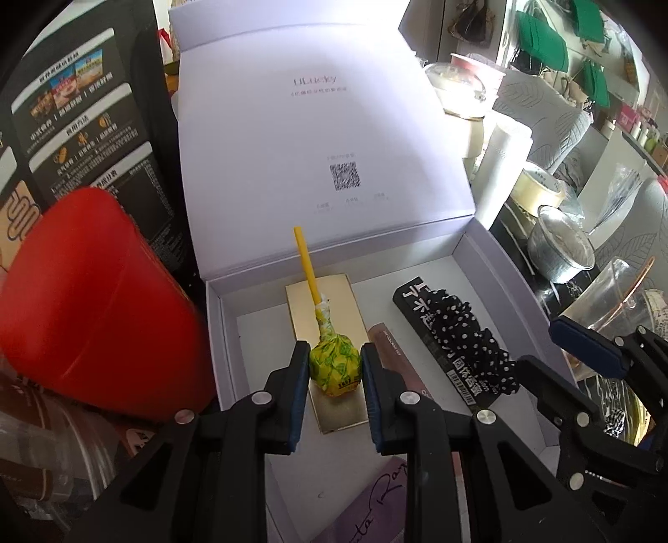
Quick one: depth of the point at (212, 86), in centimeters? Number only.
14
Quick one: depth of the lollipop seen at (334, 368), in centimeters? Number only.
10
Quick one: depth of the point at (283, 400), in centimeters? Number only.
8
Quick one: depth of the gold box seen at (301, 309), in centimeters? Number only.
16
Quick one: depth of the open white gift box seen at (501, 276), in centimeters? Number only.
18
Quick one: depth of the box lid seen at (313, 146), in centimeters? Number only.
16
